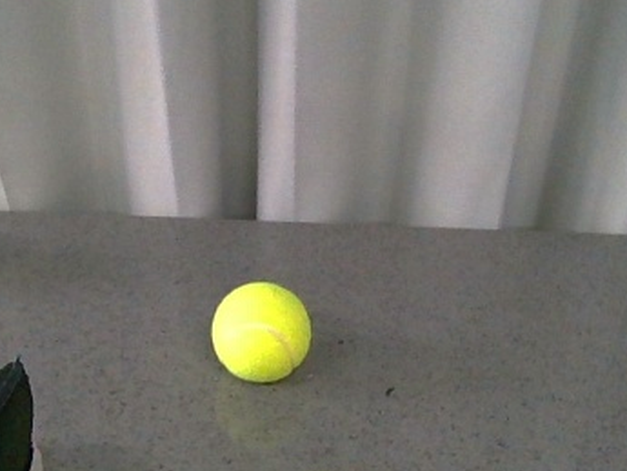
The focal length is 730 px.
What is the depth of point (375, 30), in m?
0.629
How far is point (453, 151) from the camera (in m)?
0.667
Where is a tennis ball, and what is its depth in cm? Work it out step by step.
Pixel: (258, 320)
Endpoints: (211, 331), (309, 331)
Size in the image = 309 - 211 = 98 px
Real size ~ 6.6 cm
Distance from the camera = focal length * real size / size in the image = 730 * 6.6 / 98 = 49.2 cm
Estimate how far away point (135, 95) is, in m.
0.646
